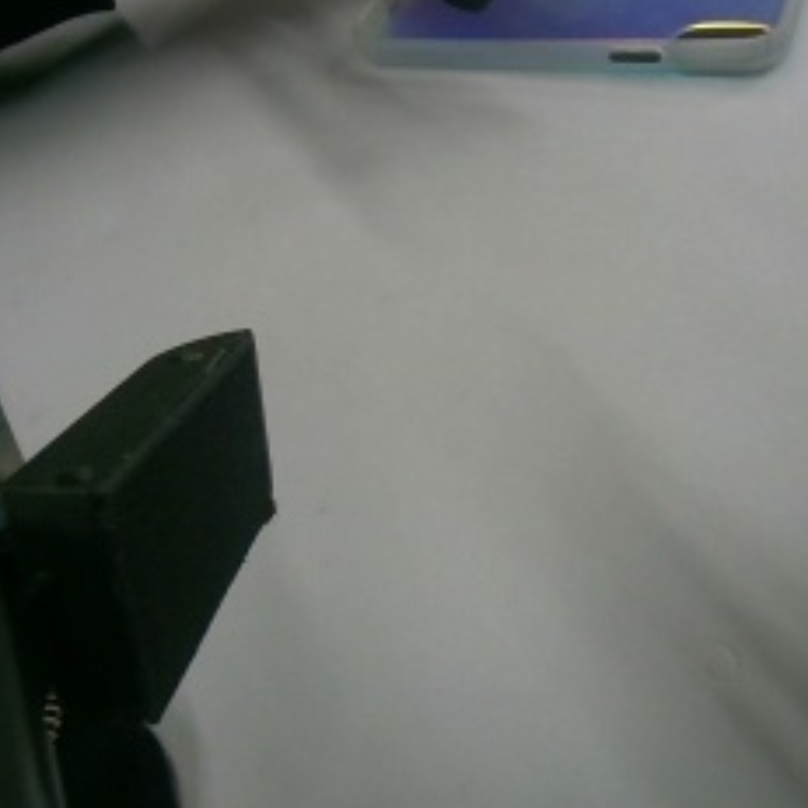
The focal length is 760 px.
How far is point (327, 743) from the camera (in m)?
0.149
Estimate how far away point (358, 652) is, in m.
0.158
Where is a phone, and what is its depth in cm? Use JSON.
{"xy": [571, 19], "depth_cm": 25.4}
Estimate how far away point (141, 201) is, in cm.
25.7
